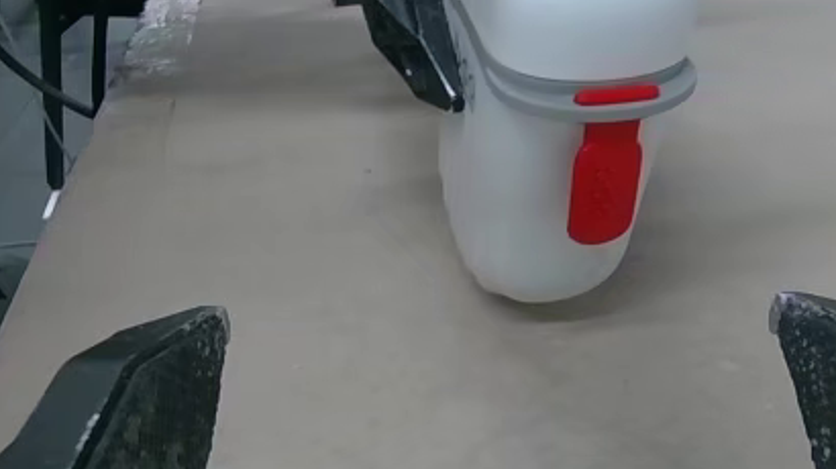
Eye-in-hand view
For the red latch, the width is 14 mm.
